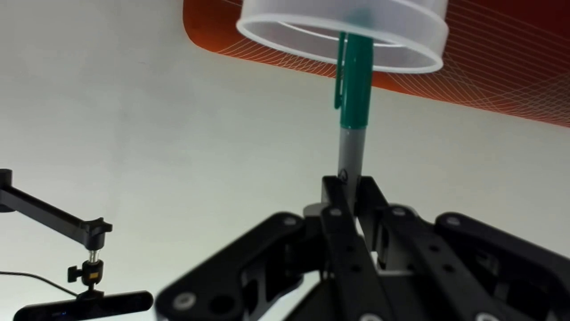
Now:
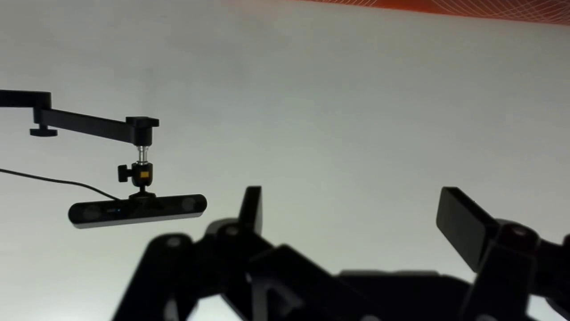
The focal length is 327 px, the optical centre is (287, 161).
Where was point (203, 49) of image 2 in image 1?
[180, 99]
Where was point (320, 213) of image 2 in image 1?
hidden
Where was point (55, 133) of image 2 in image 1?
[11, 209]
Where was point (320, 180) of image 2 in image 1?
hidden
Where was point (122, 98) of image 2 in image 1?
[95, 138]
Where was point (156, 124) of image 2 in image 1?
[110, 229]
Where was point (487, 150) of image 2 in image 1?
hidden
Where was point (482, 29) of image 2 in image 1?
[449, 106]
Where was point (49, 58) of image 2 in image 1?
[23, 93]
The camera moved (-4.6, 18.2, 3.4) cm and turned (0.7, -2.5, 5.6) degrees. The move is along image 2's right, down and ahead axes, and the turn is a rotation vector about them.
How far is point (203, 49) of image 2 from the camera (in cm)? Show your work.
Match in image 1: (180, 99)
Lens distortion: small
With the camera's turn undone = (180, 99) rotated by (-0.7, 2.5, -5.6) degrees = (191, 114)
Parallax in y = 114 - 49 = 65 px
Pixels from centre = 114 - 161 = -47 px
Depth = (focal length * move down - pixels from centre * move ahead) / parallax = (327 * 18.2 - (-47) * 3.4) / 65 = (5951.4 - (-159.8)) / 65 = 6111.2 / 65 = 94.0 cm
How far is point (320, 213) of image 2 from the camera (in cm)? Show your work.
Match in image 1: hidden, so can't triangulate
Depth by eye ~ 108.5 cm
